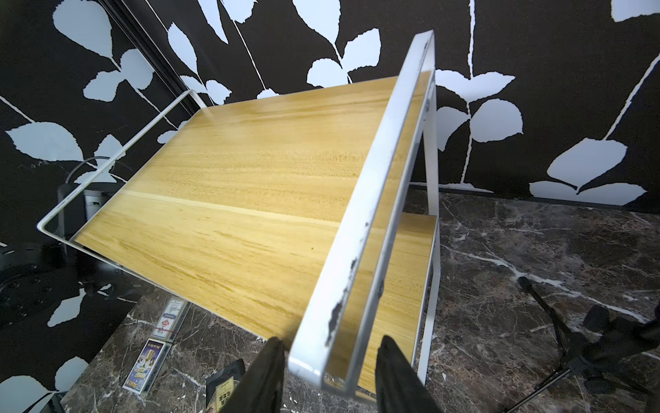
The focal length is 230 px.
In 3D, how far are the fingertips from the white frame bar at (324,313) (cm)? Answer: 3.3
Approach-axis distance from fingertips to the small black tripod at (587,359), please. Give it in cm. Answer: 9.0
is the gripper right of the small black tripod at (587,359)
Return a boolean. Answer: false
In its own camera frame, must the tool tip rise or drop to point straight at the small black tripod at (587,359)? Answer: down
